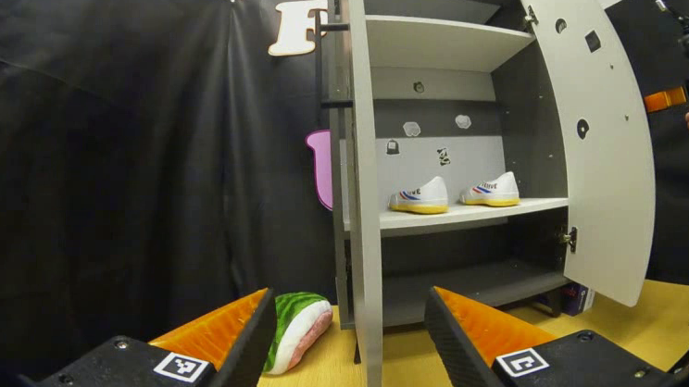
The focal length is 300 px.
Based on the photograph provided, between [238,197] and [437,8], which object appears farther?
[238,197]

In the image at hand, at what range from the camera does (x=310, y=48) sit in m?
0.919

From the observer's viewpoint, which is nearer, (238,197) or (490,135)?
(490,135)

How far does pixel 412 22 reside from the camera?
515 millimetres

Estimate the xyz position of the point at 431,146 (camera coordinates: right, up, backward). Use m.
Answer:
(0.232, 0.139, -0.758)

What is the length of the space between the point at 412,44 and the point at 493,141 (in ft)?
1.280

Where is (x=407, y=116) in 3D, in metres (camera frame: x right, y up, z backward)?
(0.167, 0.230, -0.746)

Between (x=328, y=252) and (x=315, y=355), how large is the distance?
0.470 m

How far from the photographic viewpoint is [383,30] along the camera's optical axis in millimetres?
548

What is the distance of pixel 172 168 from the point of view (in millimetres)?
709

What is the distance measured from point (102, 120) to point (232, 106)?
56.4 centimetres

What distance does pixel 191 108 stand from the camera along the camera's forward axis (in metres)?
0.776

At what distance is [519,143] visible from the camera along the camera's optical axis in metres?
0.680

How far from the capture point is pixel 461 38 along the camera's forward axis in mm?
566

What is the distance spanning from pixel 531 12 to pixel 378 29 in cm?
40.0

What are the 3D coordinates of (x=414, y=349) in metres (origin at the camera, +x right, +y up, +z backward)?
(0.144, -0.379, -0.533)

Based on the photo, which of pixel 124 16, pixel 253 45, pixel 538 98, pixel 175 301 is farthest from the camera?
pixel 253 45

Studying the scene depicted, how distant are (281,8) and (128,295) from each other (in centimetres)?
117.7

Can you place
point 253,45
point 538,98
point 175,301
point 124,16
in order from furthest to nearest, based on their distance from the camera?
point 253,45 → point 175,301 → point 538,98 → point 124,16

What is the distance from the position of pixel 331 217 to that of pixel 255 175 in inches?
11.77

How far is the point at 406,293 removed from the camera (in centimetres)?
58.6

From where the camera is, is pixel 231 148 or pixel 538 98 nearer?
pixel 538 98

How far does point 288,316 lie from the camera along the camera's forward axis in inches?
20.42
